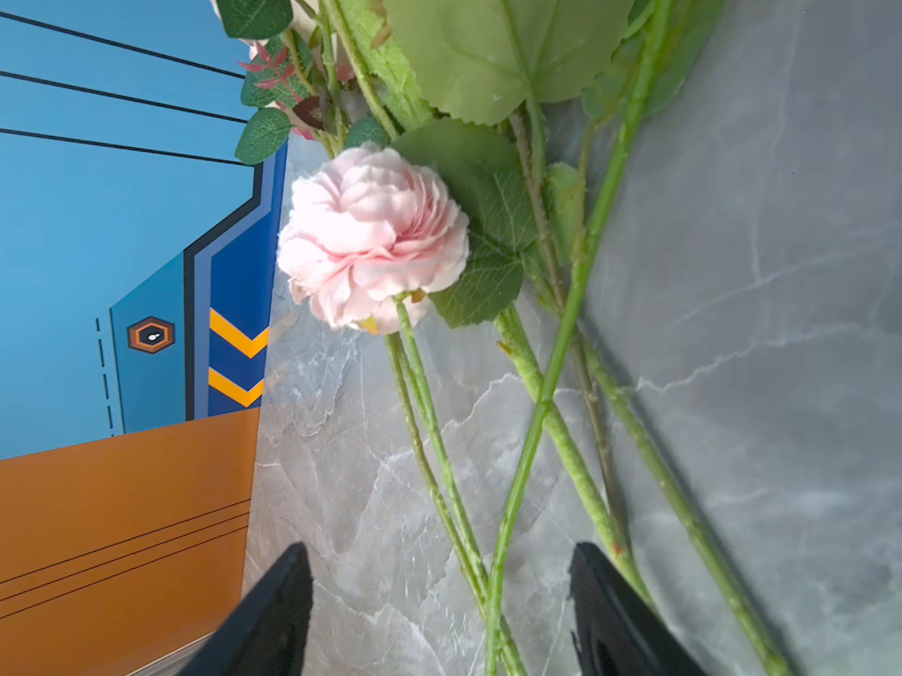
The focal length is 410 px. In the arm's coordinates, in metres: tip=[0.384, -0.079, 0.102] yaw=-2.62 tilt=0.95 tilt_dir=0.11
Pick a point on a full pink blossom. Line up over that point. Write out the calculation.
Full pink blossom: at (373, 239)
Going straight down, the gripper lands at: (629, 454)
Offset right in the image ≈ -0.049 m
Offset up in the image ≈ 0.072 m
Image right, in the arm's axes = (cos(yaw), sin(yaw)) = (cos(-2.62), sin(-2.62)) = (-0.867, -0.498)
Image up, in the arm's axes = (-sin(yaw), cos(yaw)) = (0.498, -0.867)
Move = offset right · image right + offset up · image up = -0.049 · (-0.867, -0.498) + 0.072 · (0.498, -0.867) = (0.078, -0.038) m
Target = tip + move = (0.384, -0.079) + (0.078, -0.038) = (0.462, -0.117) m
Length of the move = √(0.078² + (-0.038)²) = 0.087 m
Lined up already (within 0.02 m)? 0.087 ≥ 0.02, so no
